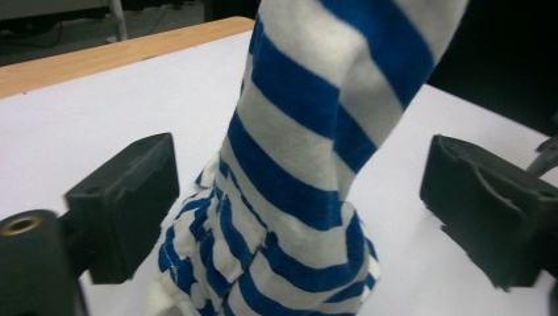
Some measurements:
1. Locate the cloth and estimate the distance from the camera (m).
309,163, 0.06 m
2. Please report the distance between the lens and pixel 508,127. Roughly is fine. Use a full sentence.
Judging by eye, pixel 508,127 is 0.37 m from the camera.
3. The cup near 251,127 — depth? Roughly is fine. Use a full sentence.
The camera can't see the cup from here.
